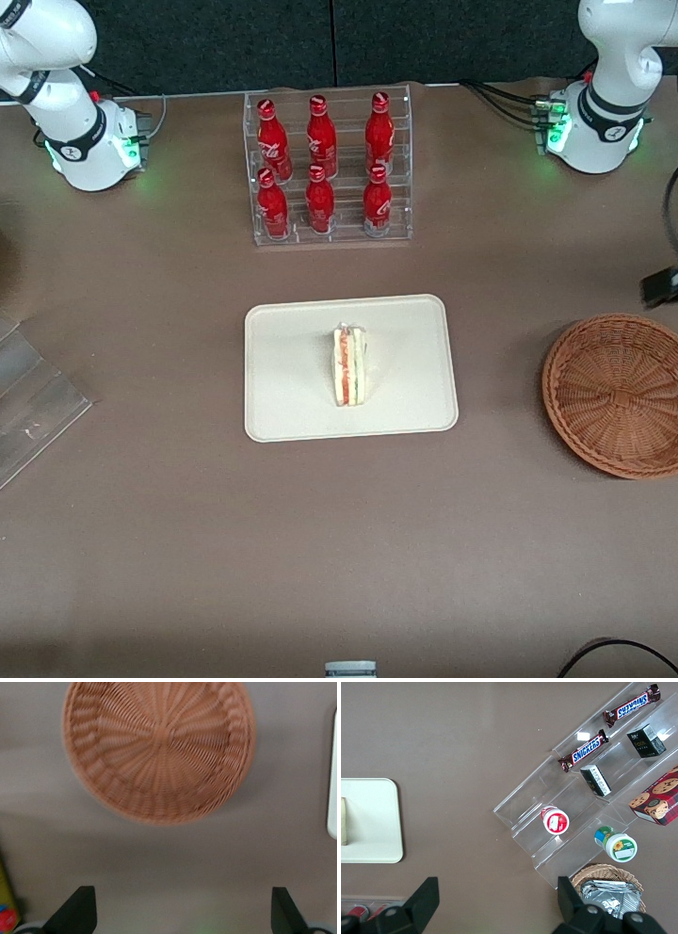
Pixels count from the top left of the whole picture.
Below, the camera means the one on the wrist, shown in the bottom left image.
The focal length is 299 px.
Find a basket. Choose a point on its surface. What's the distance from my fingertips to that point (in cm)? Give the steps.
Where the fingertips would meet: pixel (186, 891), depth ~ 16.3 cm
Basket: pixel (159, 726), depth ~ 49.1 cm
Ahead = object depth - fingertip depth = 49.1 - 16.3 = 32.8 cm
Right of the fingertips ~ -6.9 cm
Down from the fingertips ~ -16.6 cm
Total distance = sqrt(ahead**2 + right**2 + down**2) = sqrt(32.8**2 + (-6.9)**2 + (-16.6)**2) = 37.4 cm
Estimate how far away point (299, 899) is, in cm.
64.6
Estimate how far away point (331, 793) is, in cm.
55.2
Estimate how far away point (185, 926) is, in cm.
66.9
